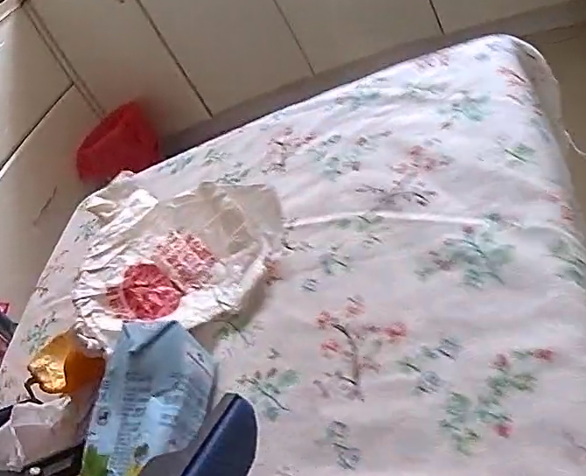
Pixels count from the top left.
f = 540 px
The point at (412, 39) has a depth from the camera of 128.0 cm.
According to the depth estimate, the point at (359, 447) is 21.5 cm from the camera.
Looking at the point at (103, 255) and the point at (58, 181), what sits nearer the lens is the point at (103, 255).
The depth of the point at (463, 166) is 30.0 cm.
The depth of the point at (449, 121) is 34.3 cm.
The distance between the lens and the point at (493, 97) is 33.1 cm.
